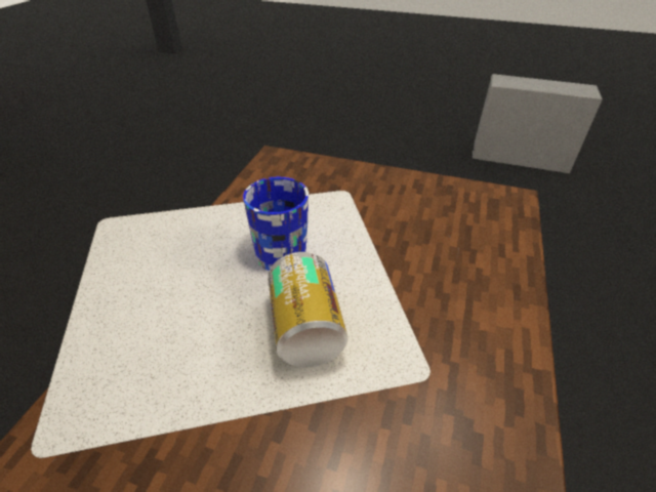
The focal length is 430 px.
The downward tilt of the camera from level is 41°.
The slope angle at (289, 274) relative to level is 21°.
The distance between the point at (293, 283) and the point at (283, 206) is 16 cm.
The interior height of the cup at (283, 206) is 9 cm.
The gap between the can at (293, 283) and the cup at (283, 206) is 4 cm.
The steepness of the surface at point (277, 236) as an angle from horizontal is 87°.
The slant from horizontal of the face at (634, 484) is 0°.
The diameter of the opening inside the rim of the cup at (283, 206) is 7 cm.
